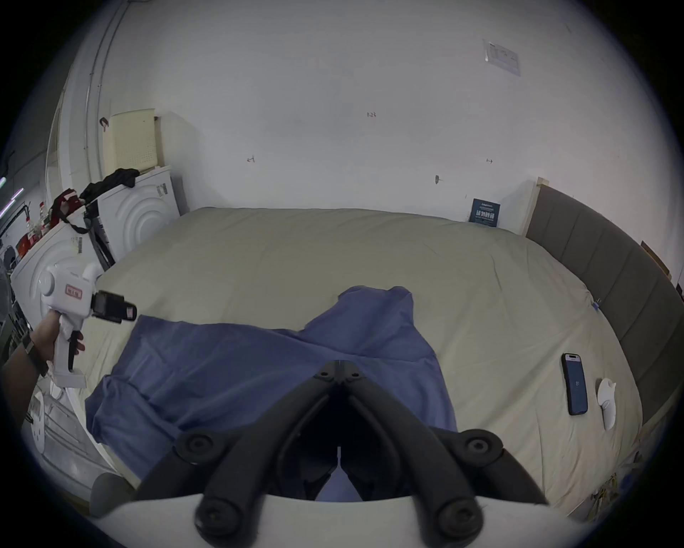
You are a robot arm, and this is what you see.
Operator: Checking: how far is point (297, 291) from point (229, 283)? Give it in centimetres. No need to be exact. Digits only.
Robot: 18
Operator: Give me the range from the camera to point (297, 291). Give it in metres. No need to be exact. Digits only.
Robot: 0.44
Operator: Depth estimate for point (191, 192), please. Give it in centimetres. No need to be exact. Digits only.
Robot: 108
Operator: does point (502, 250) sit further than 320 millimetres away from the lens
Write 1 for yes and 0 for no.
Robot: 1
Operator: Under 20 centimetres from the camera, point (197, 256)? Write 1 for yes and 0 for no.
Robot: 0
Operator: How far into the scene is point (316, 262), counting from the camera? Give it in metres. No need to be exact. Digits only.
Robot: 0.53
